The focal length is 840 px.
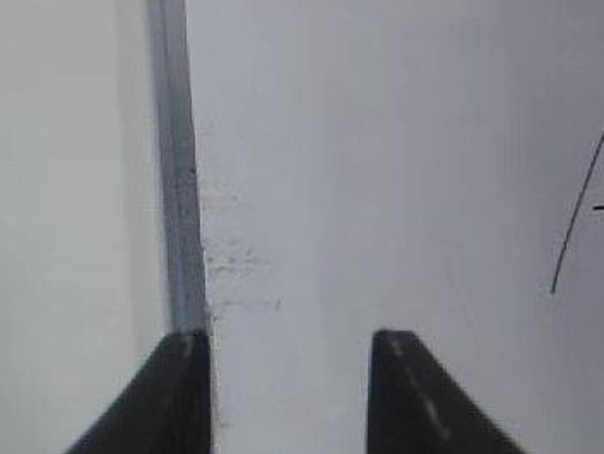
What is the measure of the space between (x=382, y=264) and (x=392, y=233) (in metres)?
0.016

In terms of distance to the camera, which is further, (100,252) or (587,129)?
(587,129)

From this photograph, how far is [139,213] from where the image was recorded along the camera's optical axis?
385mm

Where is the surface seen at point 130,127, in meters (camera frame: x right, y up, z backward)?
(-0.080, 0.046, -0.387)

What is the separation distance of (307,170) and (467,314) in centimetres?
10.3

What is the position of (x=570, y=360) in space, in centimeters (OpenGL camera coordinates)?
(12.9, -6.4, -41.6)

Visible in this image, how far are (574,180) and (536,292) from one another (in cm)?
5.9

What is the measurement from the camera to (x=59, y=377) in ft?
1.224

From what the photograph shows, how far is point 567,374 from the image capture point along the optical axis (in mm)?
416

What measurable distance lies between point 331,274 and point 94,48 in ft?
0.501

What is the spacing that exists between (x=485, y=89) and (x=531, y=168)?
1.77 inches

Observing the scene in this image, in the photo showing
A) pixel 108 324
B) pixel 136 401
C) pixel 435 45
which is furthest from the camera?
pixel 435 45

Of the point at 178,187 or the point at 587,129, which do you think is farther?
the point at 587,129

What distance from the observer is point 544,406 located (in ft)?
1.352

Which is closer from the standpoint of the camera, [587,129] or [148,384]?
[148,384]

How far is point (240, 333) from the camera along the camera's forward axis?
38.7 cm

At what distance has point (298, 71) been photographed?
0.400 meters

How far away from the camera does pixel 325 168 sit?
400mm

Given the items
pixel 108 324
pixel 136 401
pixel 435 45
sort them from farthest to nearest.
pixel 435 45
pixel 108 324
pixel 136 401

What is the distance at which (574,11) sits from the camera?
0.430 meters

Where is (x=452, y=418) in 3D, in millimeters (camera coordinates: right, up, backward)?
(16, -21, -94)

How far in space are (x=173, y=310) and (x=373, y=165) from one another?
0.383 feet

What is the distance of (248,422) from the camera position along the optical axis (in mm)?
385
